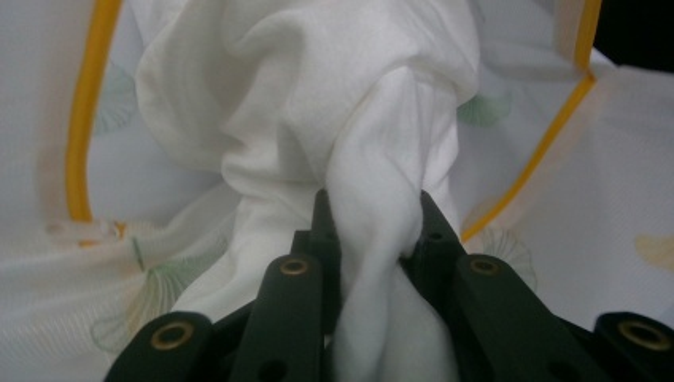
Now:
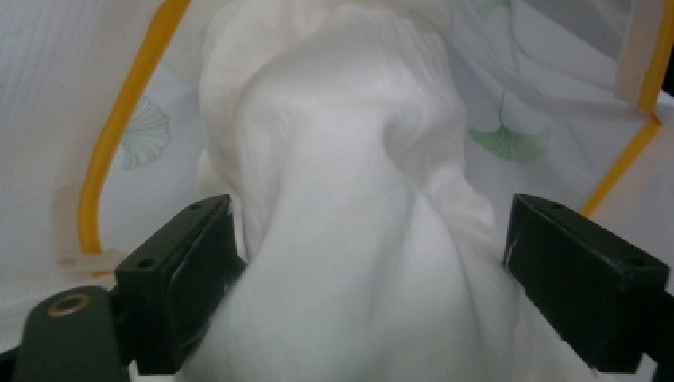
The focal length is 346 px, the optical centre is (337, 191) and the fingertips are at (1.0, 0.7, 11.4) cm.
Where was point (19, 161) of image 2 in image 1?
out of view
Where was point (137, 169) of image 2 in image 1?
[106, 135]
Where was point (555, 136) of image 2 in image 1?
[515, 98]
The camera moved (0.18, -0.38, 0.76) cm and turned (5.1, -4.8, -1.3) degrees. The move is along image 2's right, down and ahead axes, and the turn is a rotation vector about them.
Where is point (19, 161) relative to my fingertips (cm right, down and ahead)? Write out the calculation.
Same point in image 1: out of view, so can't triangulate
Estimated depth ≈ 17.6 cm
Right of the camera = (x − centre x) × depth / focal length = (19 − 337) × 17.6 / 346 = -16.2 cm
Down from the camera = (y − centre y) × depth / focal length = (161 − 191) × 17.6 / 346 = -1.5 cm
From the fingertips = (right, down, depth) − fingertips = (-16.2, -1.5, 17.6) − (1.0, 0.7, 11.4) = (-17.2, -2.2, 6.2) cm
Between the fingers? no
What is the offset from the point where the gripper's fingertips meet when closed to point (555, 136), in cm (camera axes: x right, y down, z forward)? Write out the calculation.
Same point in image 1: (515, 98)
Lens distortion: small
Corrected for the turn = (515, 98) rotated by (-5.1, 4.8, 1.3) degrees = (551, 131)
Disparity in y = 131 − 136 = -5 px, too small to triangulate
Estimated depth ≈ 24.6 cm
Right of the camera ≈ 15.7 cm
Down from the camera ≈ -4.0 cm
From the fingertips = (right, down, depth) − fingertips = (15.7, -4.0, 24.6) − (1.0, 0.7, 11.4) = (14.7, -4.7, 13.2) cm
Between the fingers? no
